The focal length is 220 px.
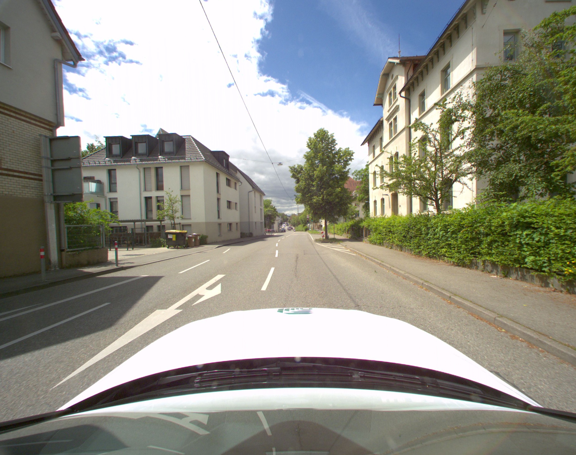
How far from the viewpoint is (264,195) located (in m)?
47.7

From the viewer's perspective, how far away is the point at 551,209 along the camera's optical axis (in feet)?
14.2

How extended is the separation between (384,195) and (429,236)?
1824 centimetres

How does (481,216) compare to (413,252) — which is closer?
(481,216)

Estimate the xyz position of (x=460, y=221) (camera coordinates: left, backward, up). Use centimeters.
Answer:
(-513, -656, 14)

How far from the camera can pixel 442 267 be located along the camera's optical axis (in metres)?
6.66

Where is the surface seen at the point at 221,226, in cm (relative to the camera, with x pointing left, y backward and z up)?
(818, -2498, -9)

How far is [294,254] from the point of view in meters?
12.1

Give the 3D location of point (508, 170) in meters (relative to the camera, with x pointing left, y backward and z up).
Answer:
(-6.34, -6.33, 1.60)

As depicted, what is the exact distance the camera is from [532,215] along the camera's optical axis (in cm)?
463

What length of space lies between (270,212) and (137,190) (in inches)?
1790

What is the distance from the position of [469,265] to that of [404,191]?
3547mm

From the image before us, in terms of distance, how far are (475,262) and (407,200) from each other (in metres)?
13.6

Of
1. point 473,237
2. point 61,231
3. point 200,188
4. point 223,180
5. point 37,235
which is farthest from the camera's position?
point 223,180

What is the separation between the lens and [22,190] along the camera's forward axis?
6.94 metres

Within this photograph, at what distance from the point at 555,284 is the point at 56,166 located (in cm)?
1417

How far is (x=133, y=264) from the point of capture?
359 inches

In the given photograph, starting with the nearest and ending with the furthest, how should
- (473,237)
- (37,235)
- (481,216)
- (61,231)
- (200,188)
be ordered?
(481,216), (473,237), (37,235), (61,231), (200,188)

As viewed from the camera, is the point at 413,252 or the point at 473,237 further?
the point at 413,252

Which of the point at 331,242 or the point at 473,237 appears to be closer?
the point at 473,237

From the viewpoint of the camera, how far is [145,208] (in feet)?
70.2

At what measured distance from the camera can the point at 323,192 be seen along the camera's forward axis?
20125 millimetres

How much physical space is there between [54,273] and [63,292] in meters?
2.60
